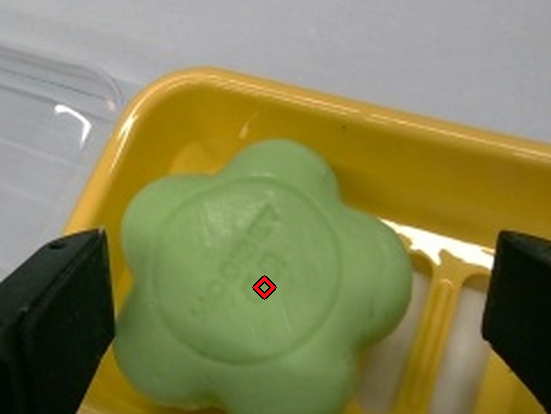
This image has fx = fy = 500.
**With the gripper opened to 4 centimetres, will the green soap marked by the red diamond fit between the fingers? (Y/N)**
N.

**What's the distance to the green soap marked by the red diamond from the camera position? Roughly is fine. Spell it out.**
Ten centimetres.

